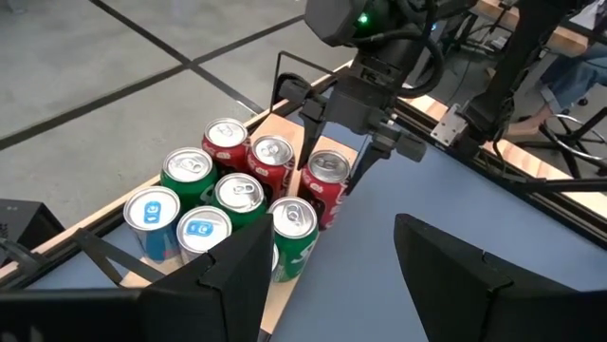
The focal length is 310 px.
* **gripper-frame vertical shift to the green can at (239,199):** Down: 89 mm
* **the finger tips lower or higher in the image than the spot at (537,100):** Lower
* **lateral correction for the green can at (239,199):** Left
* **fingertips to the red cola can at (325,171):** 279 mm
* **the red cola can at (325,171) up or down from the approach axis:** Down
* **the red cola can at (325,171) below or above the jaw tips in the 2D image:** Above
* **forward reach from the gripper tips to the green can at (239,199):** 218 mm
